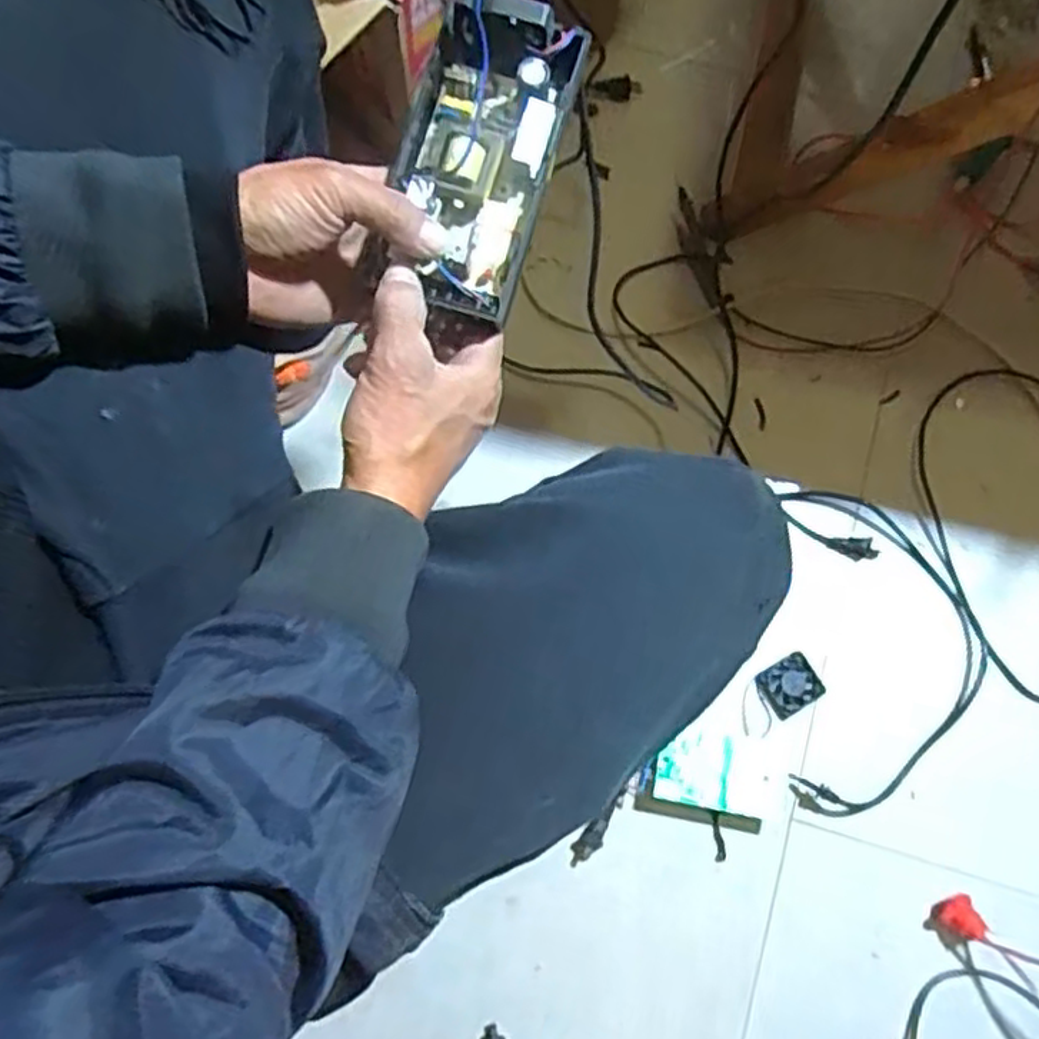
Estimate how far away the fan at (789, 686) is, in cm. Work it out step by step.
Endpoints: (761, 702), (814, 668)
Actual size ≈ 6.2 cm
Size in the image = √((814 - 761)² + (702 - 668)²) = 63 px
Focal length ≈ 860 px
Distance = focal length × actual size / size in the image = 860 × 6.2 / 63 = 84.6 cm
